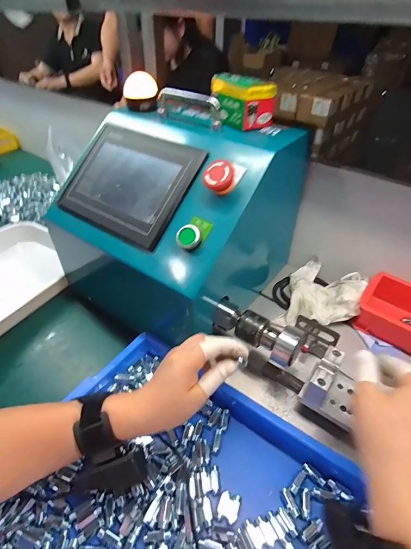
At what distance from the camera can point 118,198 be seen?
0.444 m

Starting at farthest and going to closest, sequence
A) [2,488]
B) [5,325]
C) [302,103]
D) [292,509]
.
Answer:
[302,103], [5,325], [292,509], [2,488]

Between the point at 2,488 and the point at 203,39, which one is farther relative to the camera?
the point at 203,39

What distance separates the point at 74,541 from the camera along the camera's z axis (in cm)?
31.9

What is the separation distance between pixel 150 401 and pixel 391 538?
0.216 metres

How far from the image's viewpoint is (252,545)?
1.038 ft

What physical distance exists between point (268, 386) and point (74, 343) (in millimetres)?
310

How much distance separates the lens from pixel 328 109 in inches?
73.14

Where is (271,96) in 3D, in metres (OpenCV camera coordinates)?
(0.087, -0.234, 0.418)

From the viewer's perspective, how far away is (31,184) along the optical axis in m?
0.884

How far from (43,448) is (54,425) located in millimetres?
22

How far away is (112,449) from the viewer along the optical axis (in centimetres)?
32.8

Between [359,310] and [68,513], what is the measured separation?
45.5 cm

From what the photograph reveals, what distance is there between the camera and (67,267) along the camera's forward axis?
0.587 m

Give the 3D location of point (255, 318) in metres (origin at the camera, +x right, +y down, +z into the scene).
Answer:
(0.065, 0.056, 0.407)

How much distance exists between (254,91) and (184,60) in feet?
3.911

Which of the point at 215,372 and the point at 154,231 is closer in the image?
the point at 215,372

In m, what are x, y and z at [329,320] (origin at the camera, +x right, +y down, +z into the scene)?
(0.191, 0.071, 0.491)

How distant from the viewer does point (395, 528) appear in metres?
0.214

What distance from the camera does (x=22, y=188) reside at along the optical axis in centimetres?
85.5

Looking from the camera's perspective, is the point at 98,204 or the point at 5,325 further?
the point at 5,325

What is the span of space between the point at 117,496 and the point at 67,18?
93.30 inches

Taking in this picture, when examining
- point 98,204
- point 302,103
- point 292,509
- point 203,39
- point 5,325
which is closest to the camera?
point 292,509
